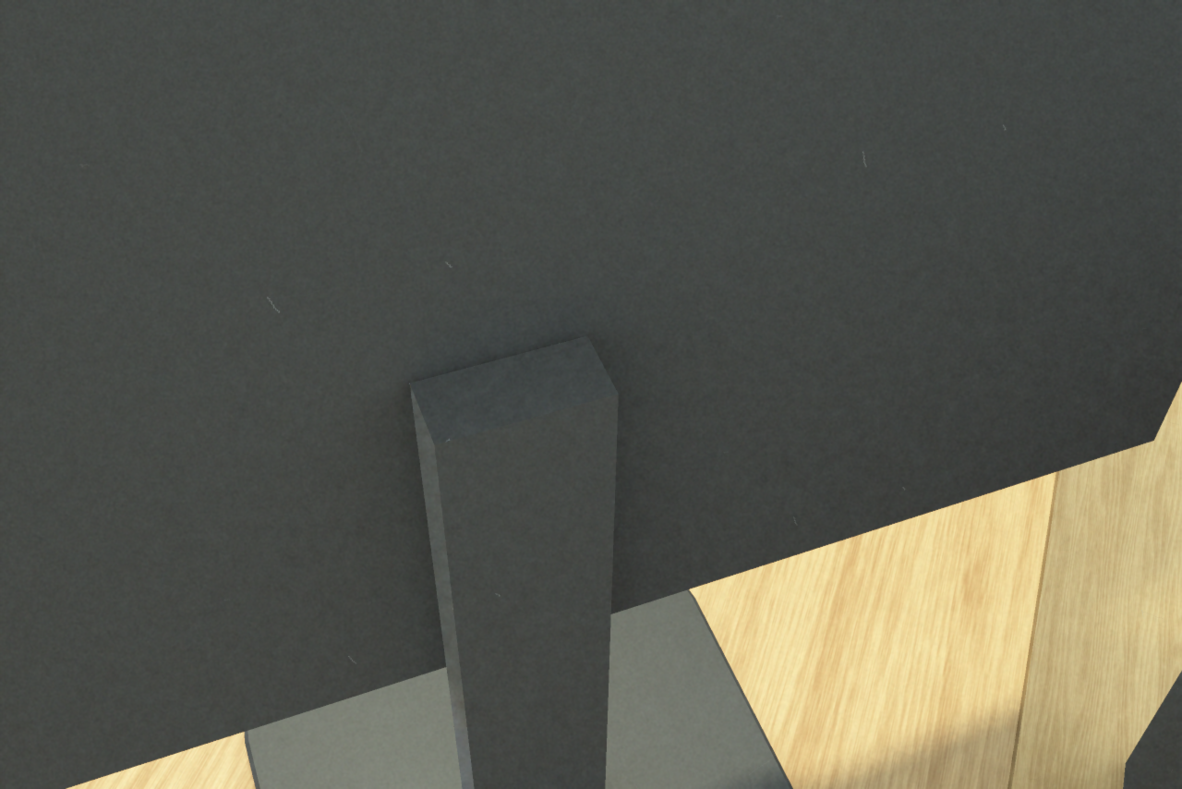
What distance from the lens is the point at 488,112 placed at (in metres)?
0.349

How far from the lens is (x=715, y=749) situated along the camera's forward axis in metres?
0.625

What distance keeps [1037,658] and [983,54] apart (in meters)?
1.230

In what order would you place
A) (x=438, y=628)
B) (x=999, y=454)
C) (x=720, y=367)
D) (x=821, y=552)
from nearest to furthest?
(x=720, y=367) → (x=438, y=628) → (x=999, y=454) → (x=821, y=552)

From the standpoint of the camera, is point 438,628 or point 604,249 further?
point 438,628

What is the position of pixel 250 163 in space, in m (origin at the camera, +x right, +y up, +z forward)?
(-0.081, 0.055, 0.334)

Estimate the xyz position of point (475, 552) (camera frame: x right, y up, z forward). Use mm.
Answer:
(-36, -49, 432)

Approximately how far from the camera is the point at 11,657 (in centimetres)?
42.9

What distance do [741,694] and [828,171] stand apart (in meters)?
0.310

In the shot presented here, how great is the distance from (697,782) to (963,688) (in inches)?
5.47

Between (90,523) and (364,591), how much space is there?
4.00 inches

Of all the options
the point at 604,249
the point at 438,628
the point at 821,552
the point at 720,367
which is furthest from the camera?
the point at 821,552

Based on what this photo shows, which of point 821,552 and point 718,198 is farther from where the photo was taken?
point 821,552

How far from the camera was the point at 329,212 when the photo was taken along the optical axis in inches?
13.88

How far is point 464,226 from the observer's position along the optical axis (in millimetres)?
373

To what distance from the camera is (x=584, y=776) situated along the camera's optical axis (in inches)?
22.41

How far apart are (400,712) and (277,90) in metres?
0.380

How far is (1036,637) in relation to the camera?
1.525 metres

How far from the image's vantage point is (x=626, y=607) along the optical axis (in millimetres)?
540

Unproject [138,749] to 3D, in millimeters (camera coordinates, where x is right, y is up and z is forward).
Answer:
(-157, -124, 488)

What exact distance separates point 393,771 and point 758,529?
206 mm

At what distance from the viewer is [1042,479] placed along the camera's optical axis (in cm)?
74.2
